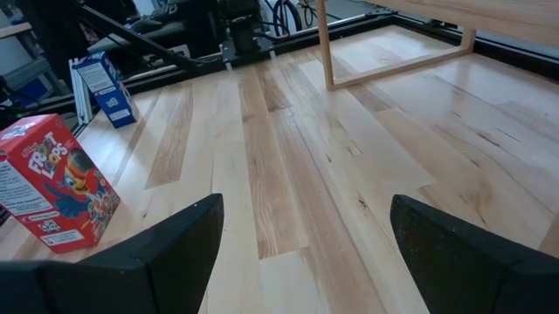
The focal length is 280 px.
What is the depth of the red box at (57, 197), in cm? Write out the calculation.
Real span ≈ 13.5 cm
Endpoints: (6, 128), (93, 245)
Apparent span = √((93 - 6)² + (245 - 128)²) = 146 px
Distance = focal length · real span / apparent span = 280 · 13.5 / 146 = 25.9 cm
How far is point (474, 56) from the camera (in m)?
0.47
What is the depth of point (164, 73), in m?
0.69
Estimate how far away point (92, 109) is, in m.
0.64
